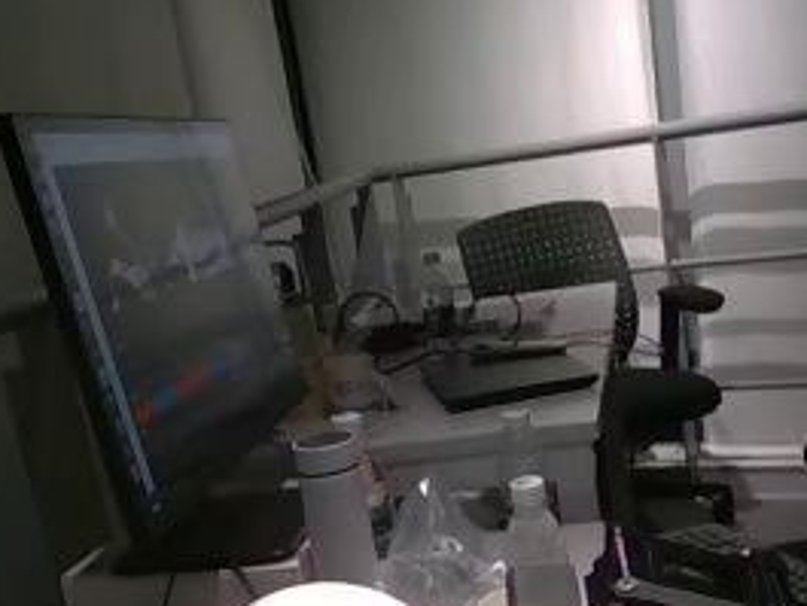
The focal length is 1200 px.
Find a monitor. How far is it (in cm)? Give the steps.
Pixel: (138, 211)
Edges: (109, 119), (224, 472)
Apparent span = √((224 - 109)² + (472 - 119)²) = 371 px
Real span ≈ 36.3 cm
Depth = focal length · real span / apparent span = 1200 · 36.3 / 371 = 117.4 cm
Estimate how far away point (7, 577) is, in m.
1.565
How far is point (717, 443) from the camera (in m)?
3.649
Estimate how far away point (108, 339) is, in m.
1.012
